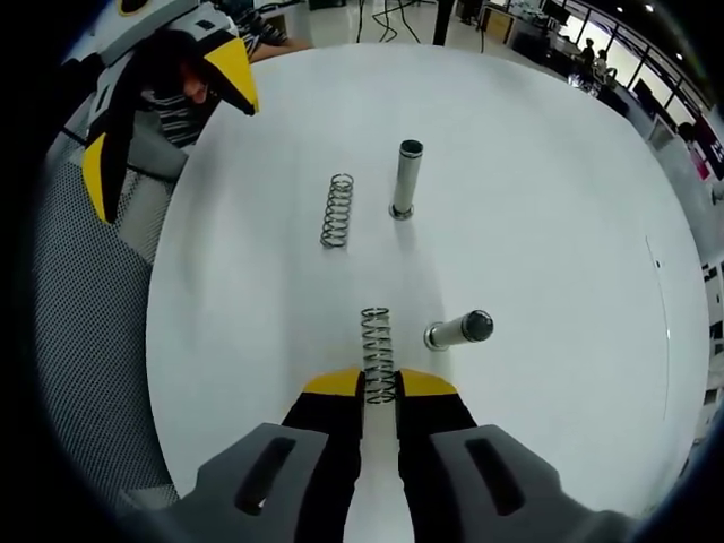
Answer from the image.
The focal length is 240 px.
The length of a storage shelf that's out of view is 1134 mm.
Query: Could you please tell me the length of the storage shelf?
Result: The storage shelf is 1134 mm long.
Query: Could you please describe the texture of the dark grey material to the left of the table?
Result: It has a fine, mesh-like texture.
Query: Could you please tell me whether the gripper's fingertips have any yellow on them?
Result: Yes, the gripper's fingertips have yellow on them.
Query: How much is the width of the spring at x=378, y=353?
Result: 1.6 centimetres
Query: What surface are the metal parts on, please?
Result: A white tabletop.
